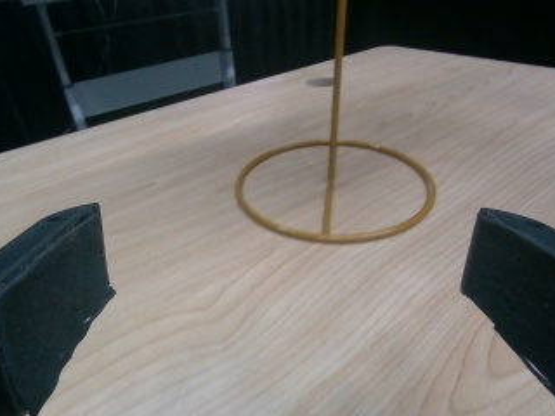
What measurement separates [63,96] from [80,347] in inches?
62.14

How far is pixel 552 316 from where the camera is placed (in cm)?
7.4

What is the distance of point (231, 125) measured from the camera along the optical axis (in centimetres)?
43.9

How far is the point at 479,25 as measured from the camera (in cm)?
135.7

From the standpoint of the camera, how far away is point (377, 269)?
0.764 feet

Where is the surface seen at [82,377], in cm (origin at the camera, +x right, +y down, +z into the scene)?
(-9.6, 8.3, 17.7)

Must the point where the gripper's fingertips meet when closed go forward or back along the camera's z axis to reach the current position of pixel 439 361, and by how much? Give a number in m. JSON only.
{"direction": "forward", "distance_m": 0.068}

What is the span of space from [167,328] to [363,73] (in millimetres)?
510

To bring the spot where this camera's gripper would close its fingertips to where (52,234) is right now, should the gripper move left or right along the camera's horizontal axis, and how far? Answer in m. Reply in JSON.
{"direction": "left", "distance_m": 0.047}

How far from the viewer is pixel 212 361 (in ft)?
0.600

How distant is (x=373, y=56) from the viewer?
0.670 meters

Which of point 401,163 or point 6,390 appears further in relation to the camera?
point 401,163

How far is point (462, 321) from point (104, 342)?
0.612 ft

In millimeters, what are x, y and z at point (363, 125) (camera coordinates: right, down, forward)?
(93, -91, 422)

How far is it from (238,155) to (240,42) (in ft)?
6.870

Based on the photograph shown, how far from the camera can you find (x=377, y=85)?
0.535 m

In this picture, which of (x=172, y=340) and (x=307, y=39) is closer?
(x=172, y=340)

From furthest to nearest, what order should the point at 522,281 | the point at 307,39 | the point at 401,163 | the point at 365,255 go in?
the point at 307,39, the point at 401,163, the point at 365,255, the point at 522,281

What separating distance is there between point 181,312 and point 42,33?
5.101 feet

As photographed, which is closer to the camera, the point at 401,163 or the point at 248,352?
the point at 248,352

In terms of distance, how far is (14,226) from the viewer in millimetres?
287

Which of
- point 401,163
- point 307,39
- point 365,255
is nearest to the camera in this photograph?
point 365,255

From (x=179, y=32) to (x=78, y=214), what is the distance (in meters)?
1.971

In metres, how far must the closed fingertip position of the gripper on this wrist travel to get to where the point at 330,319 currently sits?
0.107

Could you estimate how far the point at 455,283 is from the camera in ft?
0.726

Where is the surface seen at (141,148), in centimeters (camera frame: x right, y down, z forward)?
(-15.0, -6.6, 40.2)

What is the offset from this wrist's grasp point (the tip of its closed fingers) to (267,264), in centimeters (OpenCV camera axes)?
(-0.8, 2.9, 12.7)
